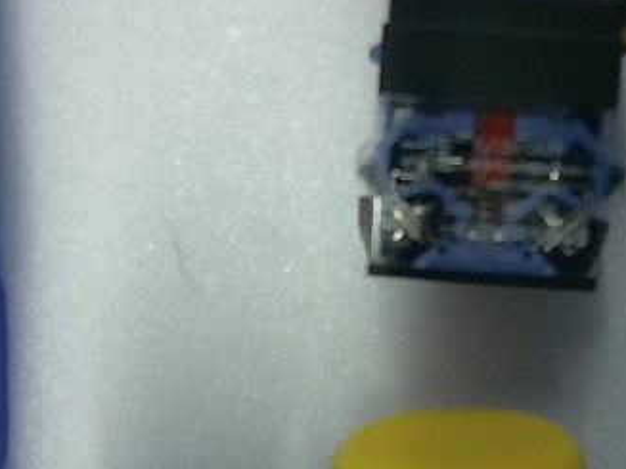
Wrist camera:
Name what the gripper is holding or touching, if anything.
Nothing that can be clearly seen

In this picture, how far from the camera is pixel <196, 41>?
15.8 cm

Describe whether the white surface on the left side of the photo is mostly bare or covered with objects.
It is mostly bare.

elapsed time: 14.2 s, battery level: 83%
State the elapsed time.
14.2 s

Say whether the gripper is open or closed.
It can't be told from this photo, as no gripper jaws are clearly visible.

